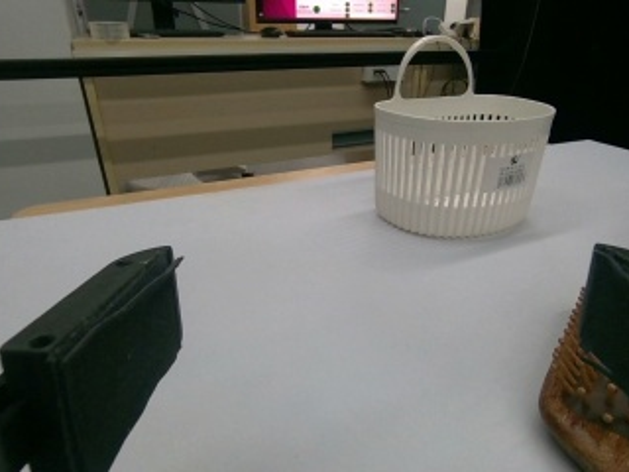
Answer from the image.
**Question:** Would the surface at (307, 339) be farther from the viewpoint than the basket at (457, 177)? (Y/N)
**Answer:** N

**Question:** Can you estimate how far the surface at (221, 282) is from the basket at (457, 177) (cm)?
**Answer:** 19.7 cm

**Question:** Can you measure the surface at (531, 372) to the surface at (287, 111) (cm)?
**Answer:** 142.5 cm

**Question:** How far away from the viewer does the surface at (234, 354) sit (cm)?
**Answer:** 23.9 cm

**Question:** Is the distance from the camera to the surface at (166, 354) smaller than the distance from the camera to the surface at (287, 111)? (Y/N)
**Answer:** Y

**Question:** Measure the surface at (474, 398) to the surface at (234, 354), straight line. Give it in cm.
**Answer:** 12.8 cm

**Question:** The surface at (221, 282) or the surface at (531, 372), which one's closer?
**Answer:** the surface at (531, 372)

